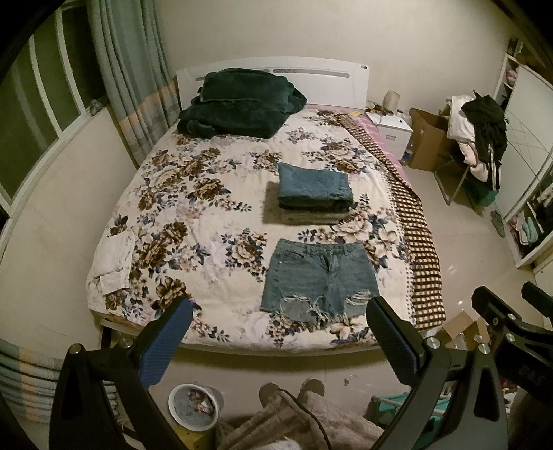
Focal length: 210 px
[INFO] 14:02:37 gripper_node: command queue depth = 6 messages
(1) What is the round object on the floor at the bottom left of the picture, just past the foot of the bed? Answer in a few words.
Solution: A white basin or bucket
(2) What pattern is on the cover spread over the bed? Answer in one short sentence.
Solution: It has a brown floral pattern on a pale background.
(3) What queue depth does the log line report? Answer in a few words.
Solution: 6 messages
(4) Say the depth of the point @ 320,277.
Solution: 85.3 centimetres
(5) Does the floral bedspread @ 194,208 appear deeper in the image than the dark green blanket @ 238,100? Write 1 for yes and 0 for no.
Solution: 0
(6) Ranking the point @ 415,222 and the headboard @ 325,83 by distance from the camera, which comes out farther?
Solution: the headboard
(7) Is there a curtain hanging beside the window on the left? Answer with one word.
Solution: Yes
